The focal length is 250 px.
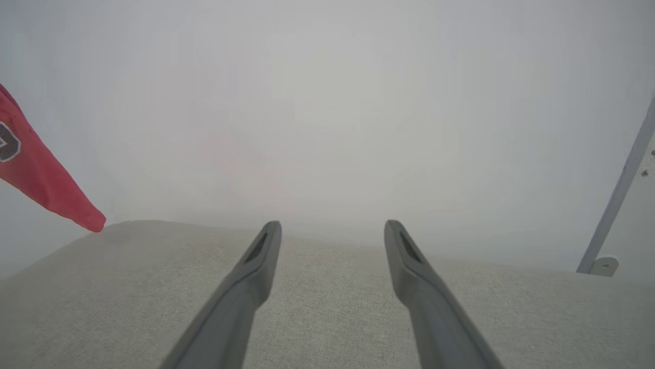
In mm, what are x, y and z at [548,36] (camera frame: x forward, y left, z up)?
(342, -311, 205)

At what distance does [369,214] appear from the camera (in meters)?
0.543

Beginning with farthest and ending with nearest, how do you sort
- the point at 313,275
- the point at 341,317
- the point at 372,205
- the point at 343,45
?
the point at 372,205, the point at 343,45, the point at 313,275, the point at 341,317

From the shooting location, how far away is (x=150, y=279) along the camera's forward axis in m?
0.363

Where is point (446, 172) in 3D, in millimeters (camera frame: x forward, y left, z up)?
(465, -219, 19)

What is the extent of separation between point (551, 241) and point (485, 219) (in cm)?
12.4

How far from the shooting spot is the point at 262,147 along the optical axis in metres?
0.547

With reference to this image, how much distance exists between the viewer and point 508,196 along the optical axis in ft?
1.482

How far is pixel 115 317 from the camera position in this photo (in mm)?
302

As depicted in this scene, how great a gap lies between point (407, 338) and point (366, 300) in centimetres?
6.1

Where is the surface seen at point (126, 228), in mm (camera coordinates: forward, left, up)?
(530, 424, -95)

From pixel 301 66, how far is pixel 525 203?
46.7 cm

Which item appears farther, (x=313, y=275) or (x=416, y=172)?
(x=416, y=172)

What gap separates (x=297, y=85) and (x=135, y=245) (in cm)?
41.5

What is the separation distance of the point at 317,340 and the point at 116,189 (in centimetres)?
80.7

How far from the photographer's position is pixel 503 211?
18.31 inches

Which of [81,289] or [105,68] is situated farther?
[105,68]

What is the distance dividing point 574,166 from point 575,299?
0.228 m

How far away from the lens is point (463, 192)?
471mm

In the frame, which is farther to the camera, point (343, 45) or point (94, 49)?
point (94, 49)

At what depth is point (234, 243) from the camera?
43.4cm

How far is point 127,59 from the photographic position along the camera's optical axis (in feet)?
1.794

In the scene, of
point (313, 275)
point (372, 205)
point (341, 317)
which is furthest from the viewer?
point (372, 205)
